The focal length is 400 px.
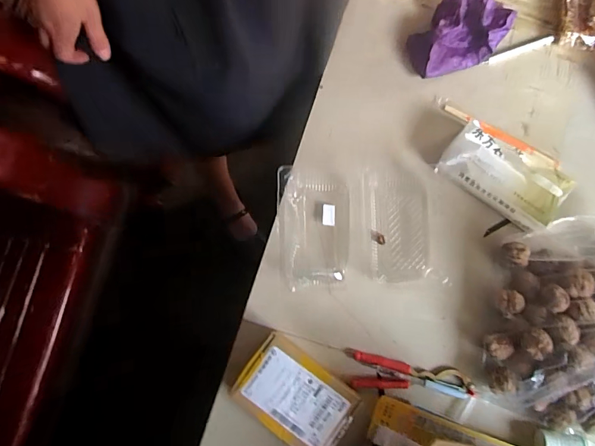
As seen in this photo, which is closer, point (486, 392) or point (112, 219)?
point (486, 392)

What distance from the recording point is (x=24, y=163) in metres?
0.63

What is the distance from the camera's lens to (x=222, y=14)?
48.8 cm

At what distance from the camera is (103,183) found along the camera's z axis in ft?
2.69

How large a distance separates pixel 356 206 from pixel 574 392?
0.37 meters

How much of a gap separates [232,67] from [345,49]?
0.22m

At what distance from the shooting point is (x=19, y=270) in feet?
2.51

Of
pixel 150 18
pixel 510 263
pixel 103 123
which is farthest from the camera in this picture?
pixel 103 123

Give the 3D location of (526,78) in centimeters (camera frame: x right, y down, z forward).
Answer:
(37.5, -23.7, 63.0)

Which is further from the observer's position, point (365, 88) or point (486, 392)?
point (365, 88)

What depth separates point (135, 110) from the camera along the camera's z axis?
2.729ft

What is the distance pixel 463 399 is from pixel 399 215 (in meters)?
0.27

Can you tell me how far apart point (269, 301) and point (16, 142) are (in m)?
0.43

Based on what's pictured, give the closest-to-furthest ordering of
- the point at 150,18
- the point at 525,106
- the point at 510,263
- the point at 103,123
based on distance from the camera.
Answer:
1. the point at 150,18
2. the point at 510,263
3. the point at 525,106
4. the point at 103,123

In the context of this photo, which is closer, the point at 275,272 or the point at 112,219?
the point at 275,272

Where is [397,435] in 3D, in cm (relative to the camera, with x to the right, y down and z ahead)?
(13.1, 27.6, 51.5)

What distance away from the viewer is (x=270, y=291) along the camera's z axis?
59.0cm

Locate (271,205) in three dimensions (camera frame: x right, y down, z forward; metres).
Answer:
(-0.060, -0.042, 0.969)

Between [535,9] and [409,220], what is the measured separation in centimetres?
43.4

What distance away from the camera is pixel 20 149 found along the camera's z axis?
0.62 m

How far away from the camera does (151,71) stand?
1.724 feet

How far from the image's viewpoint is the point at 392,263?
591 millimetres

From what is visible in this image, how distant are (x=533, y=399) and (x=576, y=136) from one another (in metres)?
0.40
